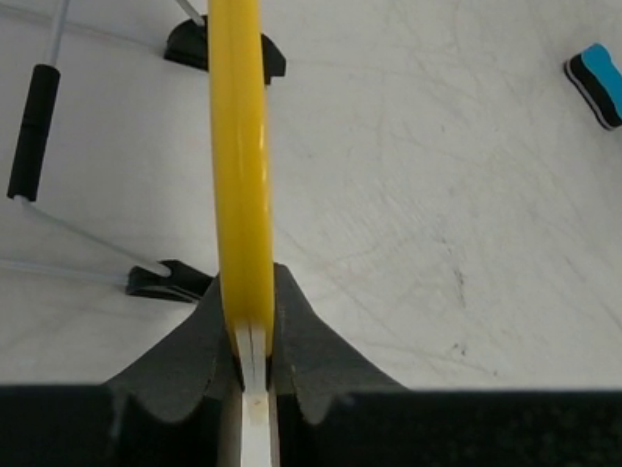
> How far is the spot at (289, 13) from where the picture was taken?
41.8cm.
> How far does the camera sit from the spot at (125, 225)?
32.4cm.
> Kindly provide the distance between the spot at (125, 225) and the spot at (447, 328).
21.1cm.
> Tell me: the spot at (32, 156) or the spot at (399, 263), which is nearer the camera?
The spot at (32, 156).
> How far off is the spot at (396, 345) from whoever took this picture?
37.9cm.
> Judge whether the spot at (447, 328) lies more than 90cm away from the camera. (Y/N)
N.
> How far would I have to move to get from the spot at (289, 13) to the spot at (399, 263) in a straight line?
18.6cm.
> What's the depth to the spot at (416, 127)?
44.0cm.
